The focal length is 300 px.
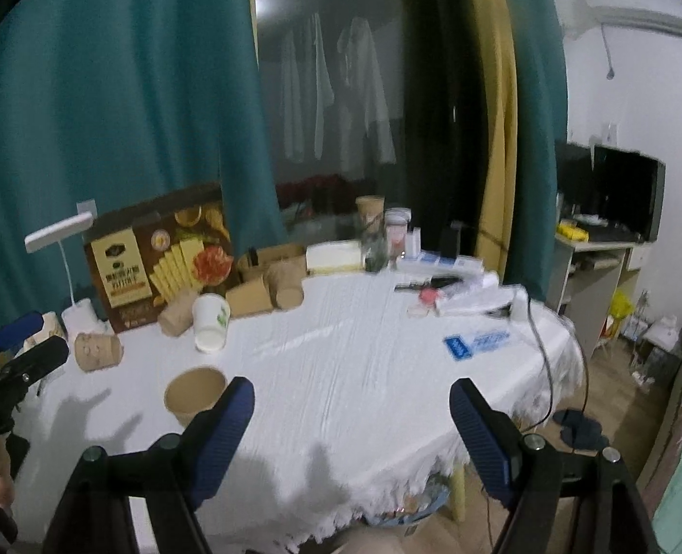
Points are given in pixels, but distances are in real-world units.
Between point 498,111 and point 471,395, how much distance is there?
1002mm

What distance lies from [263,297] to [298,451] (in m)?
0.314

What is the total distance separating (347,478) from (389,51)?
1.581 m

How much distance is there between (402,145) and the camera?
1272 mm

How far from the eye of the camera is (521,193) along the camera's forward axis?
2.921 feet

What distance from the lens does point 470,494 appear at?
0.739 meters

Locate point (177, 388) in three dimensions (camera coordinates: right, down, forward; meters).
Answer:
(-0.180, 0.117, 0.273)

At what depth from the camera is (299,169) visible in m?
1.261

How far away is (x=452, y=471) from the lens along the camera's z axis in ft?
1.012

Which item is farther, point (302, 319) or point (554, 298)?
point (554, 298)

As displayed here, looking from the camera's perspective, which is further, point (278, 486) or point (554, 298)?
point (554, 298)

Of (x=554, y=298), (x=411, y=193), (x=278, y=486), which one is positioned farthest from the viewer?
(x=411, y=193)

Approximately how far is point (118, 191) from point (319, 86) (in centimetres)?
102.1

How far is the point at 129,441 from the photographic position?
273 mm

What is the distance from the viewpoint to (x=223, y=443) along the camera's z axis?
0.080 m

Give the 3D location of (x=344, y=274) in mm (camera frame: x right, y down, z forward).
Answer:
(8, -5, 680)

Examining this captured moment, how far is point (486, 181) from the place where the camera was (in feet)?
2.899

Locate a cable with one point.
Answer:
(536, 335)
